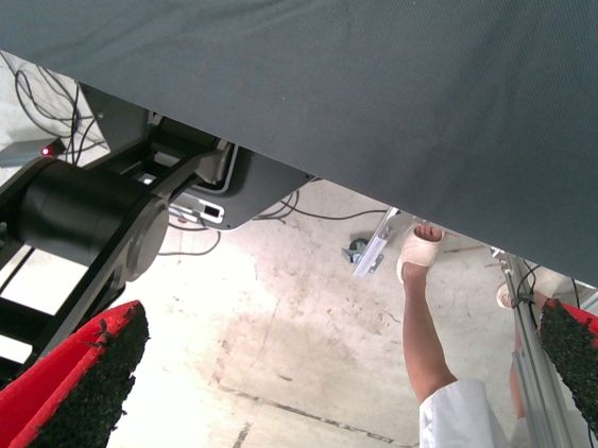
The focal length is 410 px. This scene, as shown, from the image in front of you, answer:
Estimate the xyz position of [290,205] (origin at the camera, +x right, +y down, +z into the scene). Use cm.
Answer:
(-2.4, -5.3, 116.8)

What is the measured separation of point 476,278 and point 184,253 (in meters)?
0.926

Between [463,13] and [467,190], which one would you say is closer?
[463,13]

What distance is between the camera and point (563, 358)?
8.8 cm

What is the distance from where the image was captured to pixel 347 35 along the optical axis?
7.71 inches

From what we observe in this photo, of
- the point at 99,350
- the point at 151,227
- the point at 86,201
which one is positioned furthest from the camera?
the point at 151,227

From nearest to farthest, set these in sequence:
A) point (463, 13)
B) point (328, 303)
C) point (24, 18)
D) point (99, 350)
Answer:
point (99, 350), point (463, 13), point (24, 18), point (328, 303)

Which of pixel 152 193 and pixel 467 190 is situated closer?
pixel 467 190

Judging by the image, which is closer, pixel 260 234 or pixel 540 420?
pixel 540 420

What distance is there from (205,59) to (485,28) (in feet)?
0.456

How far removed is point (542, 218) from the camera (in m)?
0.235

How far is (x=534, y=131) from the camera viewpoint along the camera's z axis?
205mm

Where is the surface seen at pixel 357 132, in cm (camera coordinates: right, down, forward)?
(3.2, -5.1, 22.6)

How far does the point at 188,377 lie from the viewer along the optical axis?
1.888 meters

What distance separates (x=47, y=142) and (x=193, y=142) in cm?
59.4

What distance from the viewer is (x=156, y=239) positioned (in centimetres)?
59.2

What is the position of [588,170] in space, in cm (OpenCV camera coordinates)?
(15.4, -2.9, 21.2)

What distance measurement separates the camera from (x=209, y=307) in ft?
5.024

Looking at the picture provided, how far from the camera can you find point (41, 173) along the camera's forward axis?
19.78 inches

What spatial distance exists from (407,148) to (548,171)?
0.252 ft

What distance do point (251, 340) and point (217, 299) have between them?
0.798ft

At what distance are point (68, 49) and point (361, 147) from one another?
0.174 metres

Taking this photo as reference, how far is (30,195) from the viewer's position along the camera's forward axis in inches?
19.21
